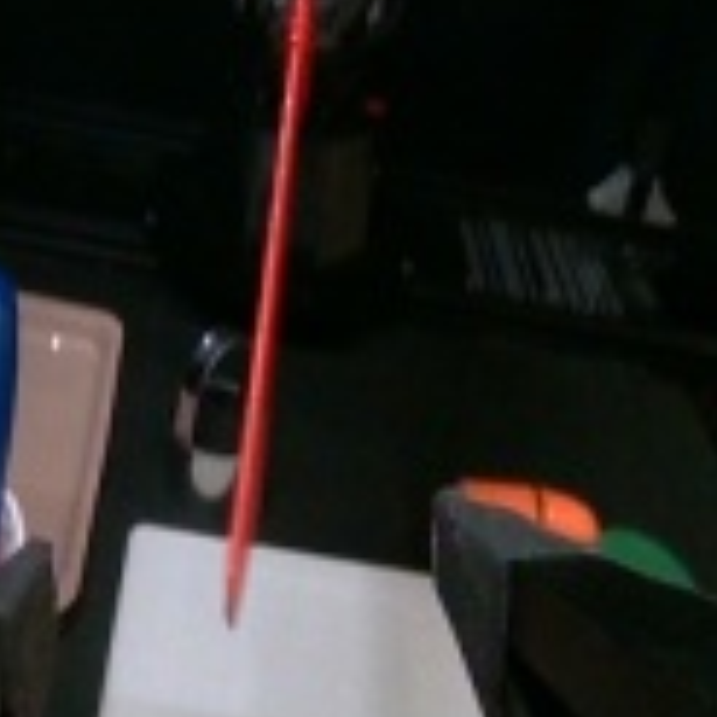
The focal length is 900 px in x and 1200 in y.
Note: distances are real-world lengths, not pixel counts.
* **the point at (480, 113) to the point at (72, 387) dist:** 432 millimeters
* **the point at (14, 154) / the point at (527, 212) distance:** 441 millimeters
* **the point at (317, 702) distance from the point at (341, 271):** 268 millimeters
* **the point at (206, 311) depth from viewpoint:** 611 millimeters
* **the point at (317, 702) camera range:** 401 millimeters
